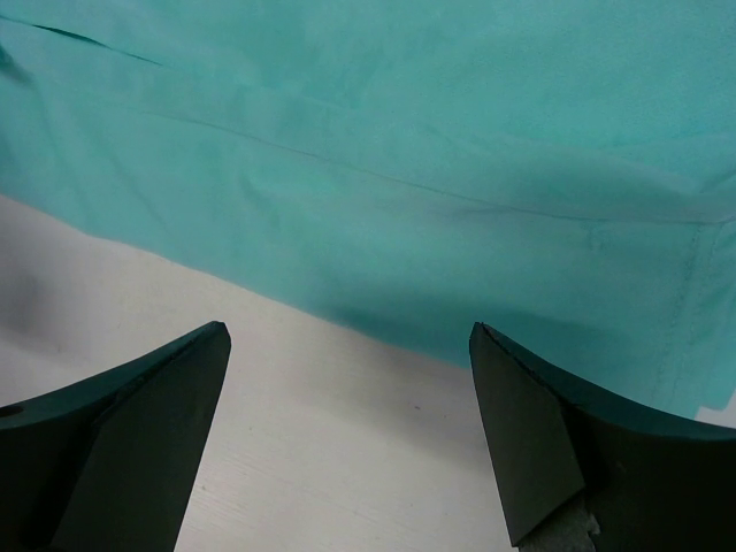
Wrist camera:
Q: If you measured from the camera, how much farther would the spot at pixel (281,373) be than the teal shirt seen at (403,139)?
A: Just about 2.3 inches.
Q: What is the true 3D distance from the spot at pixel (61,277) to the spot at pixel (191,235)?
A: Straight line: 4.8 inches.
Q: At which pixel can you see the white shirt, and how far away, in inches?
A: I don't see any white shirt in this image.
